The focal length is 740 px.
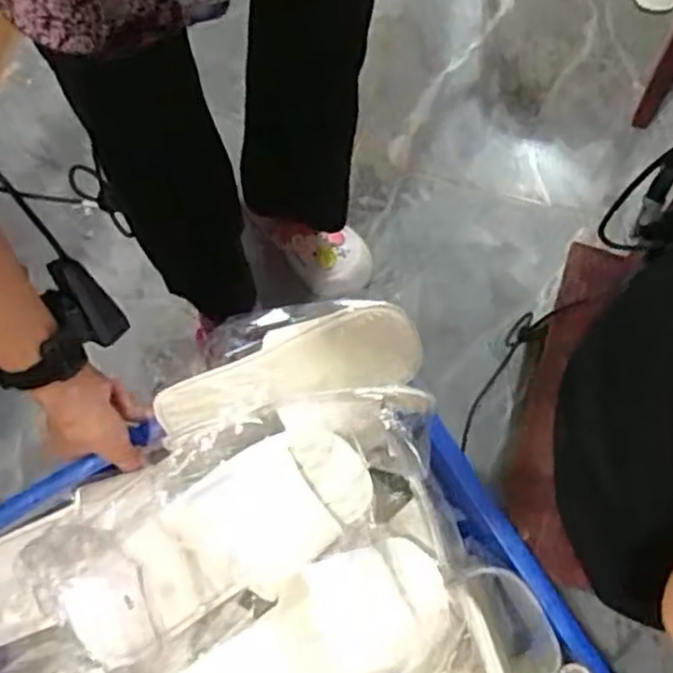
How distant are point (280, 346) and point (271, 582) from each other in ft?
0.647

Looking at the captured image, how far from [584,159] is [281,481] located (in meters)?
0.935

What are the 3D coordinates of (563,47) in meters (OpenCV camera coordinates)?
(0.428, -0.537, 1.354)

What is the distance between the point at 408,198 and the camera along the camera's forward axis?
123.9 centimetres

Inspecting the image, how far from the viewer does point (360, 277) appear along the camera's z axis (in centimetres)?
116.6

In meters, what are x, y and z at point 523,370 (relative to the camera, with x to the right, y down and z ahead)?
(0.295, 0.054, 1.124)

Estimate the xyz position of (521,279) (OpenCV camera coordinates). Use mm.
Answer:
(304, -91, 1173)

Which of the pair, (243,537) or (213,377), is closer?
(243,537)

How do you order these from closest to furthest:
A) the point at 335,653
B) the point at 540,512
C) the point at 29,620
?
the point at 335,653
the point at 29,620
the point at 540,512

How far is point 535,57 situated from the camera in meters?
1.349

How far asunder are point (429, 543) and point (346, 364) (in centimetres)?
17.3

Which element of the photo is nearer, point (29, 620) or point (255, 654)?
point (255, 654)

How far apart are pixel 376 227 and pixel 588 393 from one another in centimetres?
54.8

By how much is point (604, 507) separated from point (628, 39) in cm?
99.3

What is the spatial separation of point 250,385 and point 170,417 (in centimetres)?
7.7

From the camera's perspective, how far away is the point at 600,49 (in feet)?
4.423

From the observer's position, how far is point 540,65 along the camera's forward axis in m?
1.344

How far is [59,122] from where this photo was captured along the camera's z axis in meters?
1.346

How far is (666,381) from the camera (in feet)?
2.265

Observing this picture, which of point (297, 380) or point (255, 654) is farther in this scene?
point (297, 380)

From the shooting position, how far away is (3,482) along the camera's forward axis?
1117 mm

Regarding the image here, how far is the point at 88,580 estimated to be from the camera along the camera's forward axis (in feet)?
1.674

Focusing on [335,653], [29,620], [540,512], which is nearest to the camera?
[335,653]
